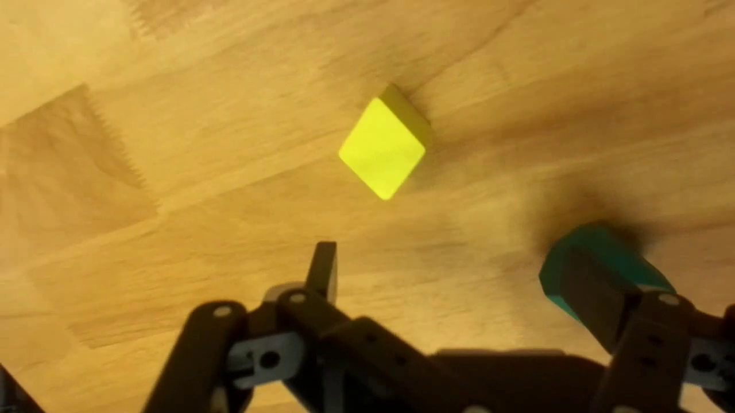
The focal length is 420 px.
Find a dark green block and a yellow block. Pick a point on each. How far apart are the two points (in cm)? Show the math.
Dark green block: pixel (611, 249), depth ≈ 17.5 cm
Yellow block: pixel (382, 149), depth ≈ 16.6 cm
Gap in the image plane ≈ 10.3 cm
Depth gap = 17.5 - 16.6 = 0.9 cm
Distance = √(gap in the image plane² + depth gap²) = √(10.3² + 0.9²) = 10.3 cm
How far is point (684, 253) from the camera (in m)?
0.196
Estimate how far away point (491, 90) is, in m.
0.181
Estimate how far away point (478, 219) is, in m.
0.208
